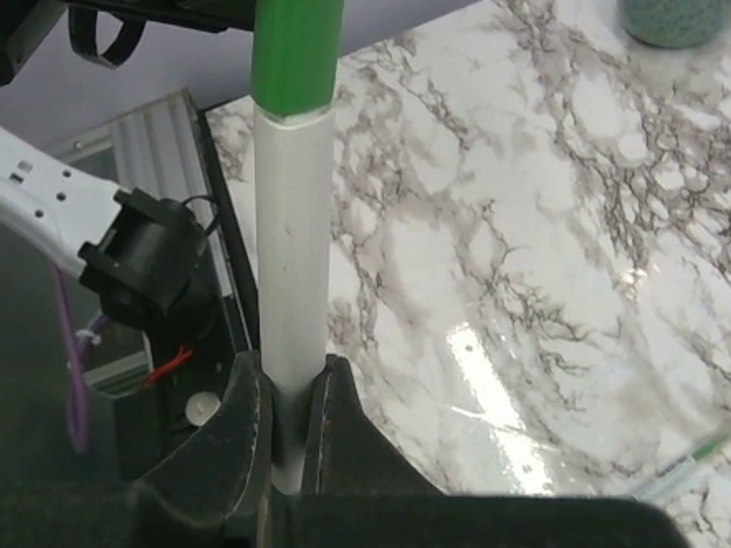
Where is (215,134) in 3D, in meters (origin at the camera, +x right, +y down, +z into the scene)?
(-0.159, -0.147, 0.682)

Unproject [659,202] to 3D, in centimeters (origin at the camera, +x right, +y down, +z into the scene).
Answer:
(24.1, -5.8, 54.7)

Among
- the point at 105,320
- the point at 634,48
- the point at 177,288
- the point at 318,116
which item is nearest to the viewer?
the point at 318,116

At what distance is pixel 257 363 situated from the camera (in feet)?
0.435

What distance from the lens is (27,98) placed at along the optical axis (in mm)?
665

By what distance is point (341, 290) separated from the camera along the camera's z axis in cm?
55.9

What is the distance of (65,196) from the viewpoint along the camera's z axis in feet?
1.401

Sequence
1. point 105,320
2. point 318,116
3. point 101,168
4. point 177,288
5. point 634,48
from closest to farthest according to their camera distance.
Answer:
point 318,116 < point 177,288 < point 105,320 < point 634,48 < point 101,168

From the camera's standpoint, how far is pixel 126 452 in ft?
1.683

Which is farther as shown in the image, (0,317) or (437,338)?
(0,317)

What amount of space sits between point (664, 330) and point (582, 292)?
0.210 feet

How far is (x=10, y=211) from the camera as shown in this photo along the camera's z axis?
0.409 meters

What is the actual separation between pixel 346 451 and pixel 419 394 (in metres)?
0.418

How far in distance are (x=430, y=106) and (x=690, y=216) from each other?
0.255m

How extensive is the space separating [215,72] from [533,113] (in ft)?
1.148

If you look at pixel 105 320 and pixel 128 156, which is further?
pixel 128 156

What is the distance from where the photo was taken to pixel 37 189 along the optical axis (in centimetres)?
41.7

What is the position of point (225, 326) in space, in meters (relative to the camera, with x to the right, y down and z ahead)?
(-0.121, 0.046, 0.556)

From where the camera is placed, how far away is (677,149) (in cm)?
57.0

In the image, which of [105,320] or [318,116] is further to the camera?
[105,320]

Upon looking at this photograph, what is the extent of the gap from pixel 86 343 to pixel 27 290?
0.103 metres

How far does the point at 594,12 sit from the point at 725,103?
0.544 ft

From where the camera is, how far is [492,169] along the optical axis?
59.4 centimetres
